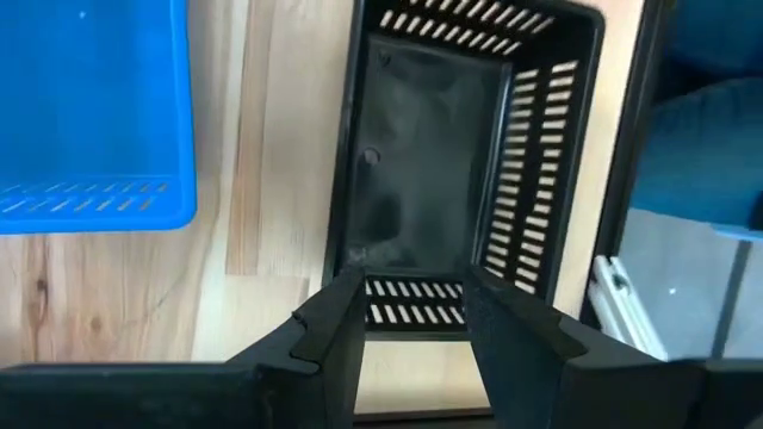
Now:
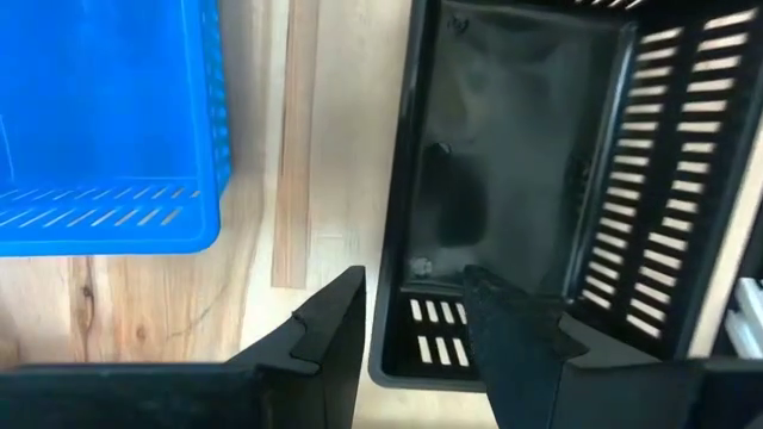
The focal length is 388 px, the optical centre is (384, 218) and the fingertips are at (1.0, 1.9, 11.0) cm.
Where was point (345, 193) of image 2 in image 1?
[292, 192]
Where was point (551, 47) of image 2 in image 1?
[452, 79]
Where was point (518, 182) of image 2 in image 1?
[431, 184]
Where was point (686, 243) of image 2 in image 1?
[548, 221]
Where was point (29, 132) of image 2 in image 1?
out of view
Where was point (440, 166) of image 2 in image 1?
[370, 171]
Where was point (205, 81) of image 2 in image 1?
[190, 92]
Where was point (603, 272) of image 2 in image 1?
[498, 251]
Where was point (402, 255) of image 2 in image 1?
[342, 244]
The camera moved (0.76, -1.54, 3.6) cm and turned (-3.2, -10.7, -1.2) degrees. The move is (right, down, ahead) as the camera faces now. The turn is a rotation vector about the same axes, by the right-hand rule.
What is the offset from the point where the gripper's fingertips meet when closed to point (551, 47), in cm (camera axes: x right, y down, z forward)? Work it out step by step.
Same point in image 1: (452, 79)
Lens distortion: small
Corrected for the turn = (452, 79) rotated by (3.2, 10.7, 1.2) degrees = (536, 48)
Shift in x = 536 - 551 = -15 px
Pixels from centre = 536 - 384 = 152 px
Depth = (focal length * move right - pixels from centre * move ahead) / shift = (388 * 0.76 - 152 * 3.6) / (-15) = (294.88 - 547.2) / (-15) = -252.32 / (-15) = 16.8 cm
Right of the camera = (x - centre x) * depth / focal length = (551 - 384) * 16.8 / 388 = 7.2 cm
Down from the camera = (y - centre y) * depth / focal length = (47 - 218) * 16.8 / 388 = -7.4 cm
Offset = (right, down, depth) - fingertips = (7.2, -7.4, 16.8) - (1.0, 1.9, 11.0) = (6.2, -9.3, 5.8) cm
Between the fingers? no
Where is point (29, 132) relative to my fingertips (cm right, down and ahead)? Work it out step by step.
Same point in image 1: out of view, so can't triangulate
Estimated depth ~ 15.3 cm
Right of the camera ~ -14.2 cm
Down from the camera ~ -3.4 cm
Offset = (right, down, depth) - fingertips = (-14.2, -3.4, 15.3) - (1.0, 1.9, 11.0) = (-15.2, -5.3, 4.3) cm
Between the fingers? no
